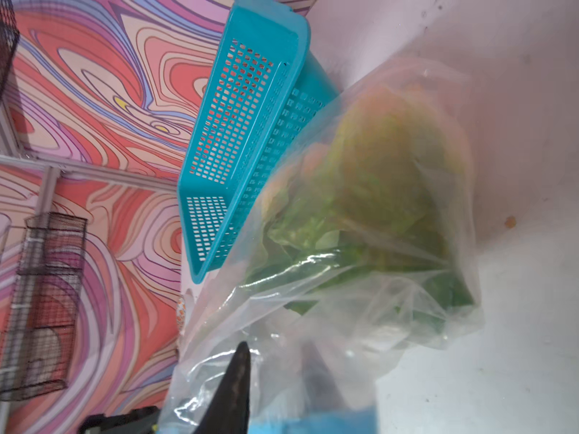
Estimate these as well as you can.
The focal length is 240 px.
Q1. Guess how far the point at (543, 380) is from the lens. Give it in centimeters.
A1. 16.4 centimeters

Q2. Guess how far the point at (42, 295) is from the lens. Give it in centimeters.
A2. 57.2 centimeters

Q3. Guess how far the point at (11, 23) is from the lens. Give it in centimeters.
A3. 36.3 centimeters

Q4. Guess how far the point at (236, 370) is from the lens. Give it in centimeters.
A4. 7.5 centimeters

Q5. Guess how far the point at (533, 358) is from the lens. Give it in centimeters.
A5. 16.8 centimeters

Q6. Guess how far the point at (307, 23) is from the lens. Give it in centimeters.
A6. 22.7 centimeters

